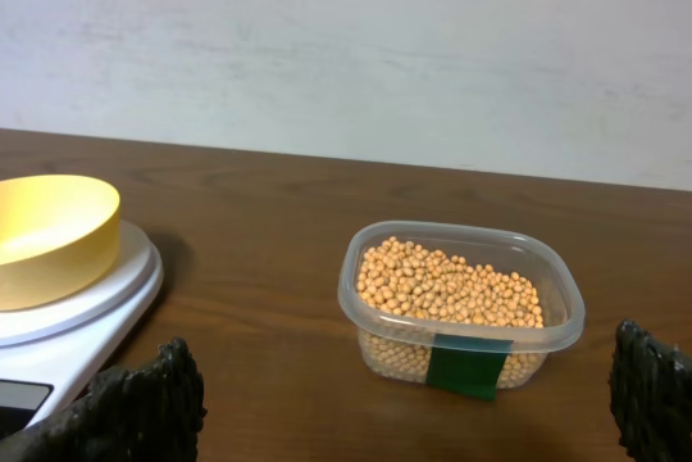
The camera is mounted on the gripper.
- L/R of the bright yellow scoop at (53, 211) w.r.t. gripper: left
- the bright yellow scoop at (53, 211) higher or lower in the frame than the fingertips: higher
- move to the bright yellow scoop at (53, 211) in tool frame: 27.2 cm left, then 5.2 cm down, then 22.9 cm forward
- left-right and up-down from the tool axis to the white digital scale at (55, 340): 22.2 cm left, then 10.7 cm down
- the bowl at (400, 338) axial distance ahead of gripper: 12.1 cm
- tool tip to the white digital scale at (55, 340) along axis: 14.0 cm
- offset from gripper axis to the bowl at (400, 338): 0.3 cm right, then 8.7 cm down
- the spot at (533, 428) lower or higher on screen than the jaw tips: lower
